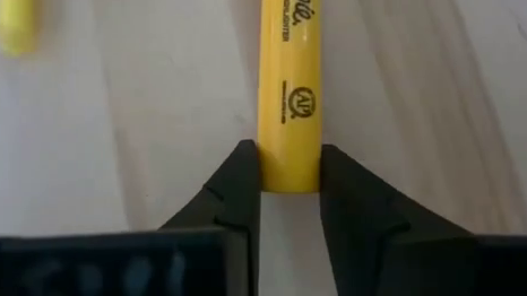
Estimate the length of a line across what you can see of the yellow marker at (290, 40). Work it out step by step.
True size ≈ 1.6 cm
Edges: (261, 40), (319, 41)
Size in the image = √((319 − 261)² + (41 − 40)²) = 58 px
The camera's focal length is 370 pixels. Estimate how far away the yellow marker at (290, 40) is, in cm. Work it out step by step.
Depth = focal length × true size / size in the image = 370 × 1.6 / 58 = 10.2 cm
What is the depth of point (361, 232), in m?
0.073
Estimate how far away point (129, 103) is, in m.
0.113
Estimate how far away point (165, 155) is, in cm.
11.1
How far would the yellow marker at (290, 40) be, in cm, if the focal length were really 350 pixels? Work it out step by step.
Depth = focal length × true size / size in the image = 350 × 1.6 / 58 = 9.7 cm
